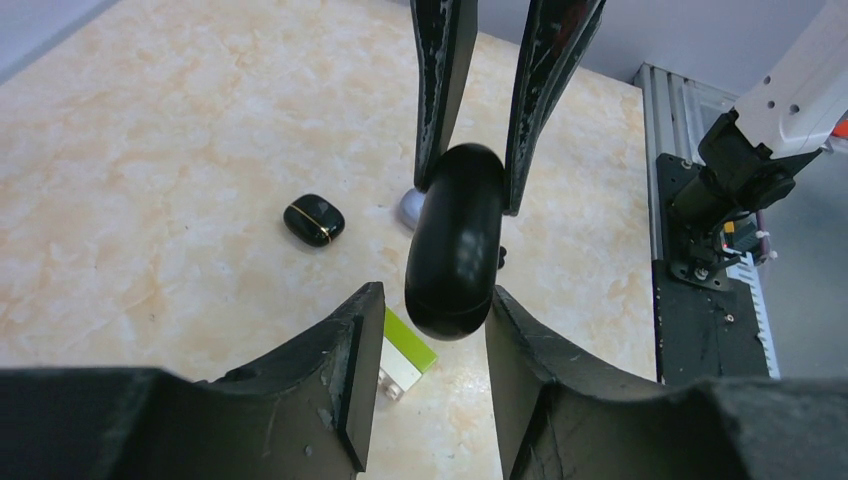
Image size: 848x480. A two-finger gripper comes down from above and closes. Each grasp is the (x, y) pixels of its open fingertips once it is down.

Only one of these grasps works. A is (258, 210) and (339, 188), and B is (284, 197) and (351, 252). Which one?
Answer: B

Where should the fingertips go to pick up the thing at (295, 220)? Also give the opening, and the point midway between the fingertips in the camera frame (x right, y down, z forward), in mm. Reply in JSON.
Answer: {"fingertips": [[273, 241], [353, 211]], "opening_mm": 81, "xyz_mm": [-110, -14, 412]}

